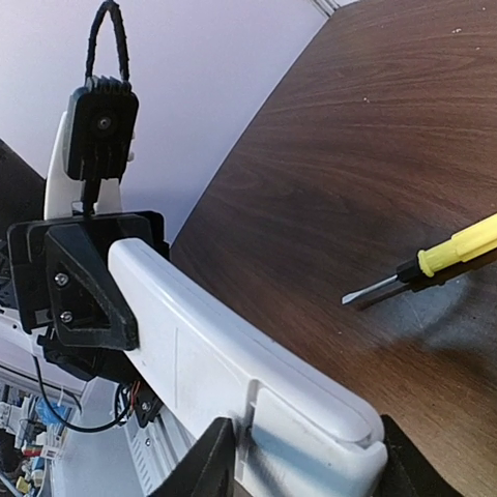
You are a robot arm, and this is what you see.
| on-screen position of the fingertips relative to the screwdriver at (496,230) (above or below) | below |
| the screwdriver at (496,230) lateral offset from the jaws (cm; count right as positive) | +12 |
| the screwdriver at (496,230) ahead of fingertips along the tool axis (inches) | 5 |
